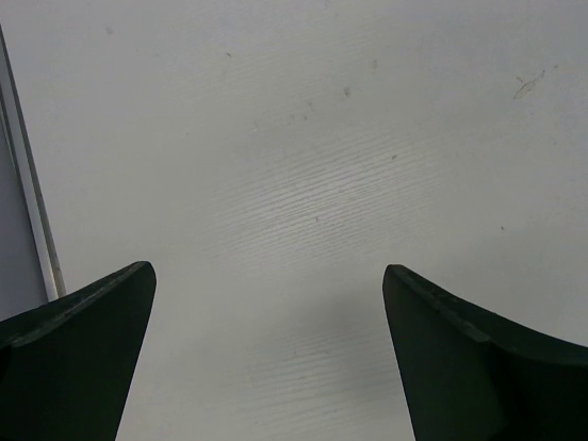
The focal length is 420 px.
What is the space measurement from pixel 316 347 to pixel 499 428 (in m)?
0.250

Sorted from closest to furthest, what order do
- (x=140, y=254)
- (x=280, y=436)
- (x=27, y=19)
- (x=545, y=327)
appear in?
(x=545, y=327) → (x=280, y=436) → (x=140, y=254) → (x=27, y=19)

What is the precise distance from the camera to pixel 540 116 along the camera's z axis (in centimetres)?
30.3

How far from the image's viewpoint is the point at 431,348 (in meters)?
0.106

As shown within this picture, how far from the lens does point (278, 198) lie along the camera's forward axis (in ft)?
1.073

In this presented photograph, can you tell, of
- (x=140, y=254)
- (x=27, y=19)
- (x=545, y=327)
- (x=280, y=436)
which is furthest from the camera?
(x=27, y=19)

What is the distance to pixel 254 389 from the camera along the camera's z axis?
1.055ft

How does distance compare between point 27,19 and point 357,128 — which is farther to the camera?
point 27,19

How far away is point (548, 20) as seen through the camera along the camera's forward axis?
30.6 centimetres

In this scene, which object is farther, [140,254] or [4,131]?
[4,131]

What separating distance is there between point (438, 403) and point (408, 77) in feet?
0.886

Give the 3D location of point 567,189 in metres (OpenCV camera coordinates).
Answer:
(0.194, -0.022, 0.298)

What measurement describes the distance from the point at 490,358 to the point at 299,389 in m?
0.263

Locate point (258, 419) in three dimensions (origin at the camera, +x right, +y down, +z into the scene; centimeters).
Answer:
(-2.8, 15.4, 32.0)

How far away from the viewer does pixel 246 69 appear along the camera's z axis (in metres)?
0.337

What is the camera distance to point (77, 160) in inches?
14.01

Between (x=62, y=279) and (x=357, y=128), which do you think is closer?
(x=357, y=128)

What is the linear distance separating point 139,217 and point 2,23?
230mm

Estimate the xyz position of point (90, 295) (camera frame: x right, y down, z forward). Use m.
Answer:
(-0.054, 0.020, 0.107)

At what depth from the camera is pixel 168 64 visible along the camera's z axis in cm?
34.7

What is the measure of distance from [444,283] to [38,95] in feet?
1.244

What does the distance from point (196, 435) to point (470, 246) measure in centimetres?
25.7

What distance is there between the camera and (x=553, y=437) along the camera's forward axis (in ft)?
0.207
